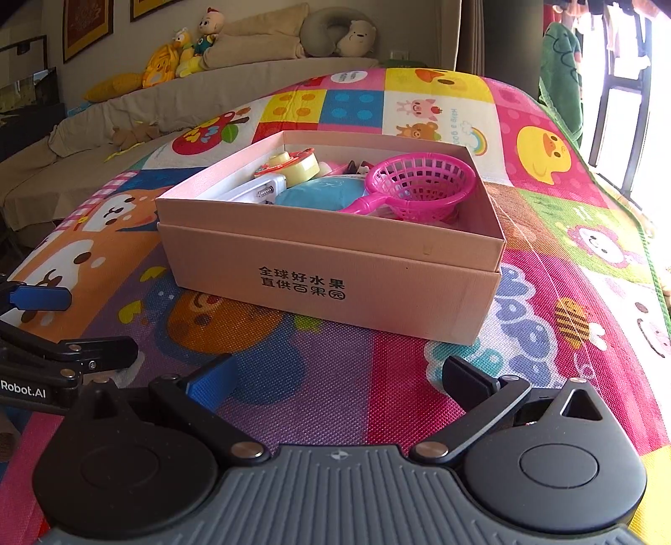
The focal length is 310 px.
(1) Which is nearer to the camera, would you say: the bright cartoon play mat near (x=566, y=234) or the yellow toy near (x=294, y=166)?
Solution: The yellow toy
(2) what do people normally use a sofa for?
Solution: sitting or lounging
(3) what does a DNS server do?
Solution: turns domain names into IP addresses
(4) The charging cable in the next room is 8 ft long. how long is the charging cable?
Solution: 8 ft
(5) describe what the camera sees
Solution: A pale pink box of small toys sits on a colorful cartoon-patterned cover, with black gripper parts in the foreground and a sofa with plush toys behind.
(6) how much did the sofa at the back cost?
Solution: Can't tell, a photo doesn't show what the sofa cost.
